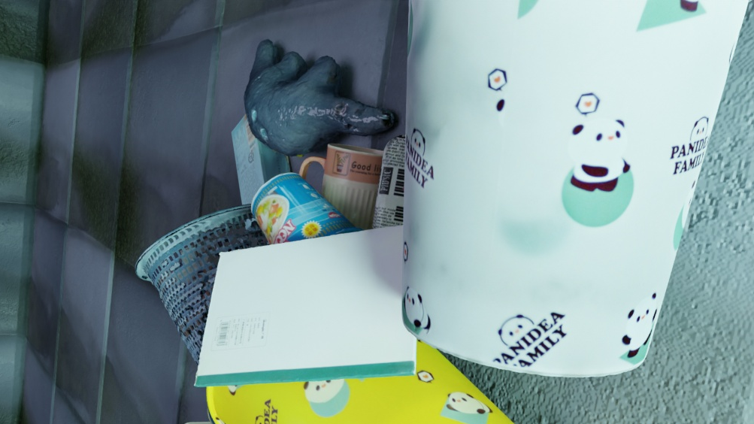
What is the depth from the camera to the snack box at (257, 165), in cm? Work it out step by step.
Edge pixels: (243, 116), (288, 172)
Actual span across the view ≈ 10.7 cm
Span in pixels = √((288 - 243)² + (172 - 116)²) = 72 px
Focal length ≈ 690 px
Distance from the camera = focal length × actual span / span in pixels = 690 × 10.7 / 72 = 102.5 cm
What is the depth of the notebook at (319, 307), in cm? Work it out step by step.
Edge pixels: (201, 340), (416, 340)
Actual span across the view ≈ 19.7 cm
Span in pixels = 416 - 201 = 215 px
Distance from the camera = focal length × actual span / span in pixels = 690 × 19.7 / 215 = 63.2 cm
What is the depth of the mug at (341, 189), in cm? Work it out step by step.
Edge pixels: (356, 146), (356, 227)
Actual span across the view ≈ 9.4 cm
Span in pixels = 227 - 146 = 81 px
Distance from the camera = focal length × actual span / span in pixels = 690 × 9.4 / 81 = 80.1 cm
